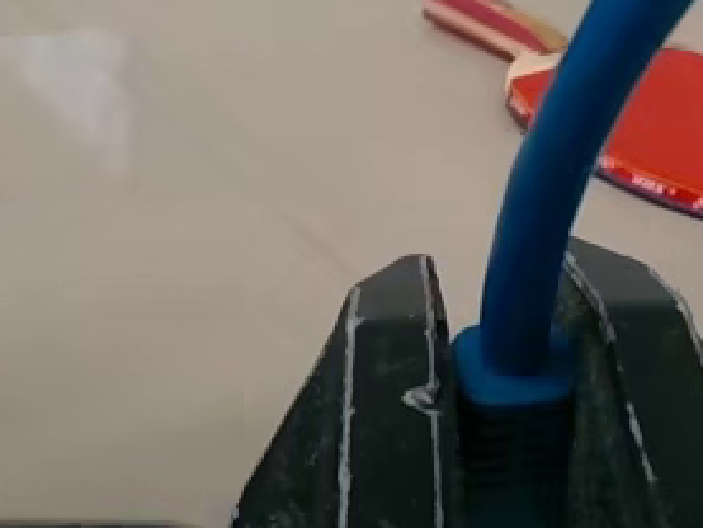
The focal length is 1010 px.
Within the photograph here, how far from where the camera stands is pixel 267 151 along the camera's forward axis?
1.306 feet

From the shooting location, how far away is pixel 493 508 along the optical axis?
84 mm

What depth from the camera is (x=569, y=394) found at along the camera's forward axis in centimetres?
7.9

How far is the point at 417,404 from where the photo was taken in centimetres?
7.1

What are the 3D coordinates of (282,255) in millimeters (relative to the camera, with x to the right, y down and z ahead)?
(-22, -3, 333)

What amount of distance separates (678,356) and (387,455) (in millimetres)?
23

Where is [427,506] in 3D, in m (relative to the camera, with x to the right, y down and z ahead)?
(0.005, 0.015, 0.064)

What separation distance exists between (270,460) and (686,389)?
30mm

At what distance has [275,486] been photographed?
0.228 feet

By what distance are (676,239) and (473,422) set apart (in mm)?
313

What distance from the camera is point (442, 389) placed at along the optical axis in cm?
7.3

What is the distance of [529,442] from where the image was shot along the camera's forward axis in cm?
8.0

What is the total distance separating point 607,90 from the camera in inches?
2.53

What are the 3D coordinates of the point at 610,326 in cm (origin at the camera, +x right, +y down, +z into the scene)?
(2.0, 0.5, 7.7)

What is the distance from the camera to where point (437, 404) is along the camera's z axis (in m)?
0.071
